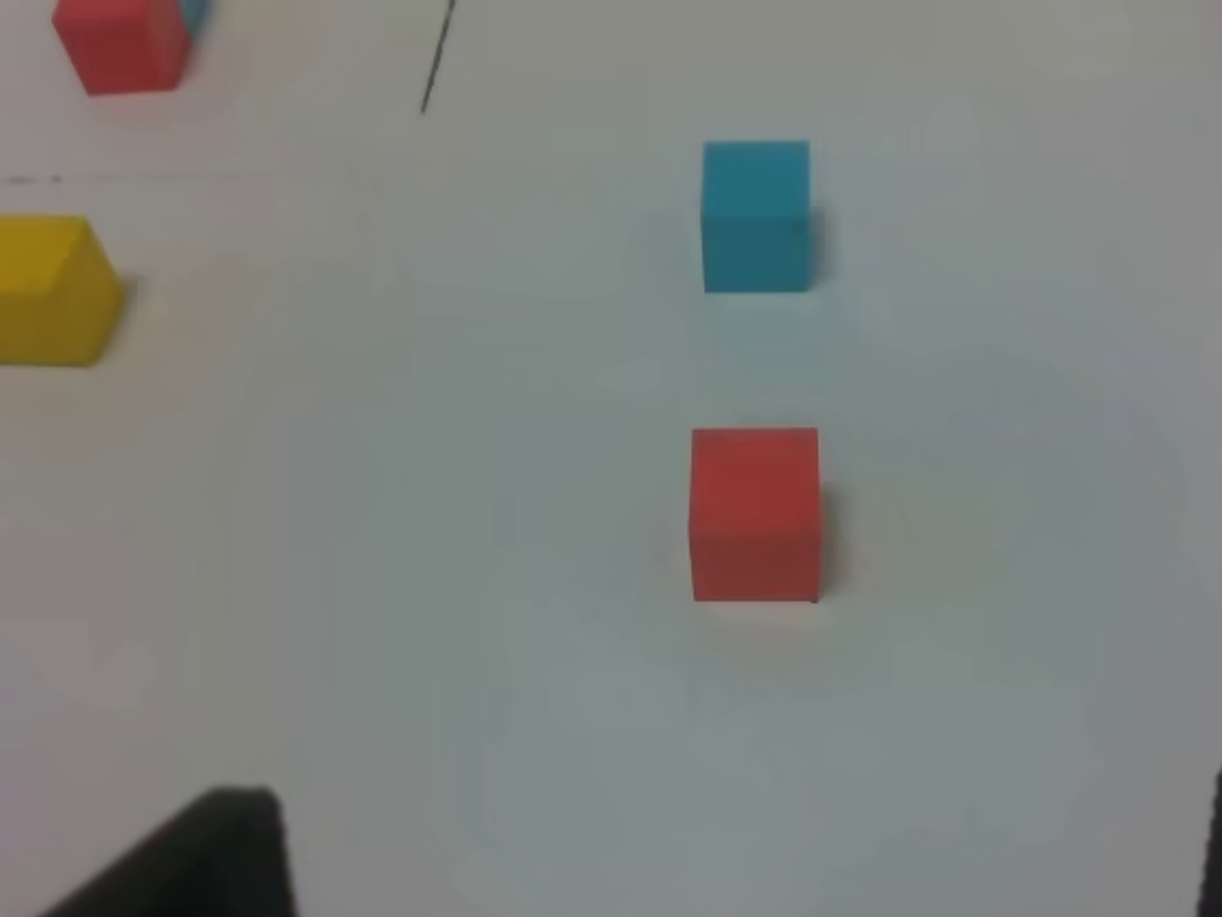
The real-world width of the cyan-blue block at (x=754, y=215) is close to 37 mm.
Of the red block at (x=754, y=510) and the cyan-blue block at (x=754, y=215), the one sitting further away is the cyan-blue block.
